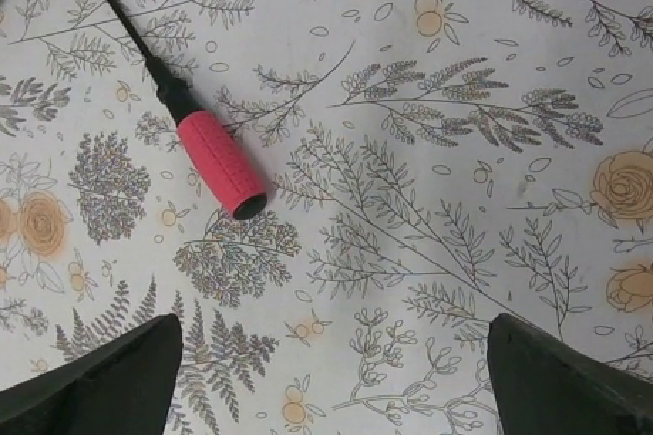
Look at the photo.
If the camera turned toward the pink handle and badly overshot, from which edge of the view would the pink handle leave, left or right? right
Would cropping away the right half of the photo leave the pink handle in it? yes
